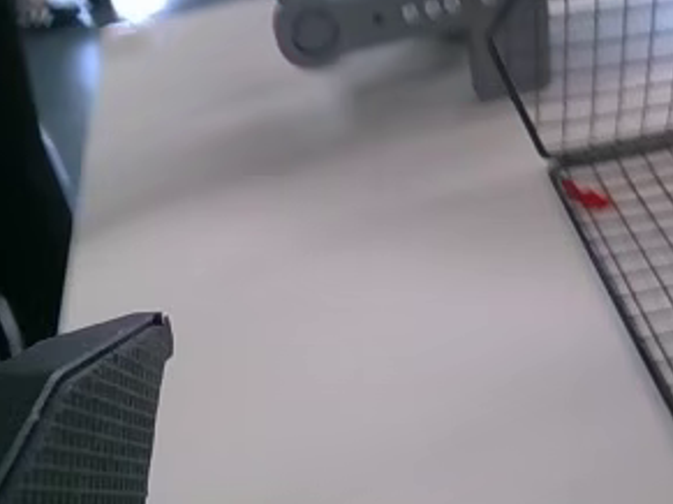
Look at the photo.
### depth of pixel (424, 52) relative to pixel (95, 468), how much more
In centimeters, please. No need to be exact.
45

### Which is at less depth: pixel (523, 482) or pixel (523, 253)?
pixel (523, 482)

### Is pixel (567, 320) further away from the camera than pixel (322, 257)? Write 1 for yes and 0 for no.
0

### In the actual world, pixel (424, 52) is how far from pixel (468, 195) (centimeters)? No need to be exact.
15

